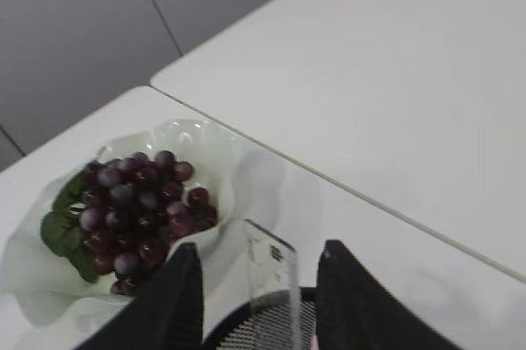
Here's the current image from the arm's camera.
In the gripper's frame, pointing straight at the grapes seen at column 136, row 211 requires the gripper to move down.
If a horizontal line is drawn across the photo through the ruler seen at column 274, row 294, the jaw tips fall above it.
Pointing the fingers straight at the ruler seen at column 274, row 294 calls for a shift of 0.7 cm right and 4.0 cm down.
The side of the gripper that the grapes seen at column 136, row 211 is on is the left.
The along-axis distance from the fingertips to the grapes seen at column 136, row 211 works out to 22.3 cm.
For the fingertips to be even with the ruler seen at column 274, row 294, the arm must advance 3.1 cm.
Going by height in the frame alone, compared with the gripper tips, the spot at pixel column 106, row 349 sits lower.
